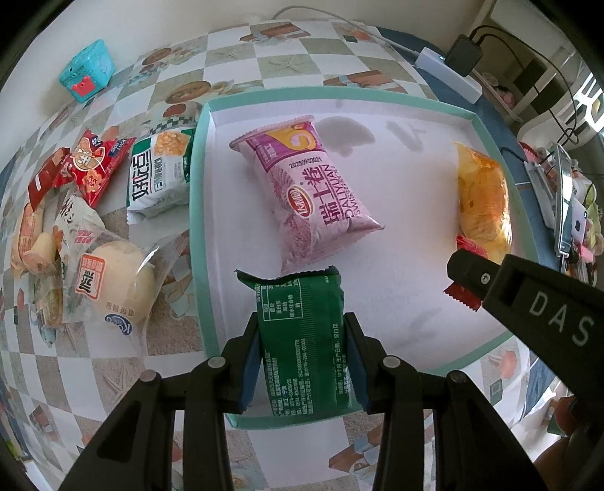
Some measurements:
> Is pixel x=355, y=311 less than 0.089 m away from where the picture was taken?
no
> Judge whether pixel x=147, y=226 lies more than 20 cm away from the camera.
no
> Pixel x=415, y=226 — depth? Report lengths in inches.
The range from the camera to pixel x=415, y=226 is 6.5 in.
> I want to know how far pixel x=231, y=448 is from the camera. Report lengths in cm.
Pixel x=231, y=448 appears at a camera distance of 12.1 cm.
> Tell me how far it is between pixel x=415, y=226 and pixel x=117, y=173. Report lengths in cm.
The actual distance between pixel x=415, y=226 and pixel x=117, y=173 is close to 27.0 cm.
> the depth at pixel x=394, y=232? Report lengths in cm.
Pixel x=394, y=232 appears at a camera distance of 16.2 cm.
